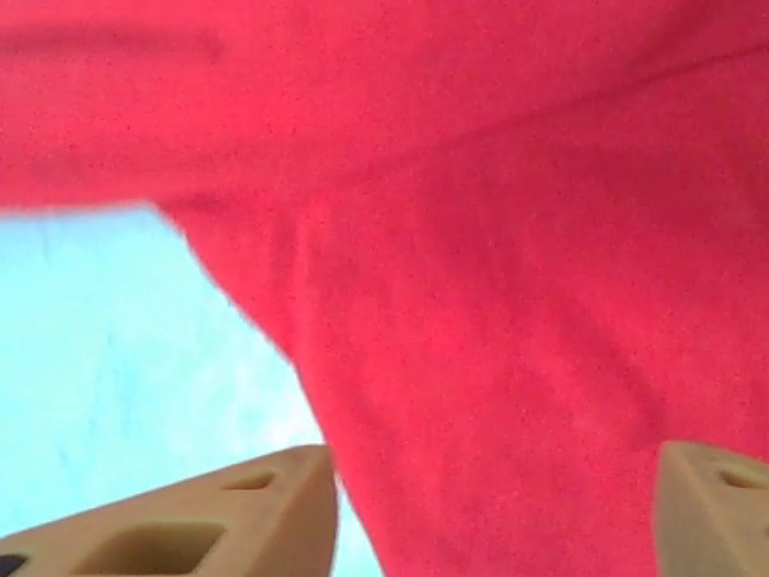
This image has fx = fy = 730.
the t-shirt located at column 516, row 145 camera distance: 6 inches
